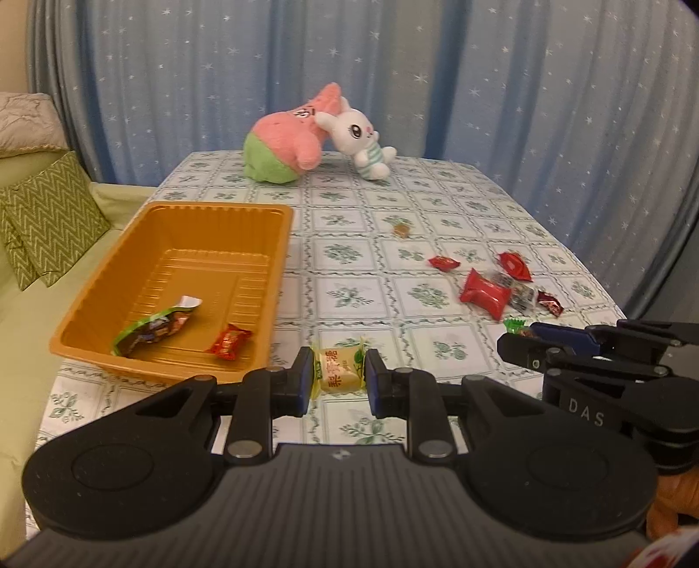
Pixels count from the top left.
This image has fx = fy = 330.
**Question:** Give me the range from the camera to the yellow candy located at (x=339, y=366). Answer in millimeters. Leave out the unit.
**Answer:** 139

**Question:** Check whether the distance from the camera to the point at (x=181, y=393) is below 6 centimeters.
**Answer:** No.

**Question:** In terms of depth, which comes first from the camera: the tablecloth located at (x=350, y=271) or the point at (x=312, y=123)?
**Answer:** tablecloth located at (x=350, y=271)

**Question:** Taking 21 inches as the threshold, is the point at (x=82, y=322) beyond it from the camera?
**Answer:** No.

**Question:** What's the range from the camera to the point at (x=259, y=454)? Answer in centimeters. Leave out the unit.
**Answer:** 6

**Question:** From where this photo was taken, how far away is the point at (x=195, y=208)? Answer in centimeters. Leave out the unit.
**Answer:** 41

